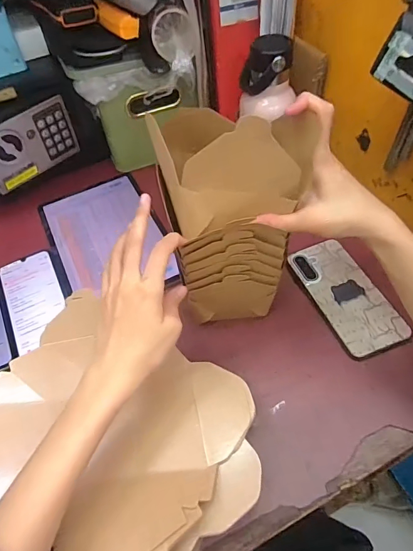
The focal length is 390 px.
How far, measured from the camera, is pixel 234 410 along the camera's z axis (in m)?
0.38

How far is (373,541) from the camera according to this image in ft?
3.01

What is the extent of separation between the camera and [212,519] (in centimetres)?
32.4

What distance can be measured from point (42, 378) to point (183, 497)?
0.615ft

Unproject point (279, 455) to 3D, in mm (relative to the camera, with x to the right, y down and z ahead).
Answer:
(73, 180, 389)

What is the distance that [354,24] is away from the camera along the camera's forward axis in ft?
1.42

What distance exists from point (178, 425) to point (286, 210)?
0.23 meters

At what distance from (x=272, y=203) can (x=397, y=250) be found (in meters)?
0.11

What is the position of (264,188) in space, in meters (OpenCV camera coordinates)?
(0.048, -0.073, 0.327)

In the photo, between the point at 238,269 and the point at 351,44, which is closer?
the point at 238,269

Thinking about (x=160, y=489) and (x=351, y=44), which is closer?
(x=160, y=489)

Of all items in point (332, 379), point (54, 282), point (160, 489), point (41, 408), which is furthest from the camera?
point (54, 282)

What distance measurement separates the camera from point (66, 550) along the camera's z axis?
0.30m

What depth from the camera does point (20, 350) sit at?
46.7 centimetres

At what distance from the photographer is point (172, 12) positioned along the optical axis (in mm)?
486

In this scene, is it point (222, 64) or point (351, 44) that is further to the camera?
point (222, 64)

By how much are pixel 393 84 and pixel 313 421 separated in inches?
12.88

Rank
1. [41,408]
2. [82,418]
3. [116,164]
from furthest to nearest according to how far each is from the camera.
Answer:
[116,164], [41,408], [82,418]

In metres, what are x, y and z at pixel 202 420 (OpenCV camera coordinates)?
(-0.005, 0.139, 0.369)

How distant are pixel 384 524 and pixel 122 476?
0.88 meters

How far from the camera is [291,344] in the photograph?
0.46m

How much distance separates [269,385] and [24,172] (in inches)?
19.11

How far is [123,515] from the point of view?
0.32 m
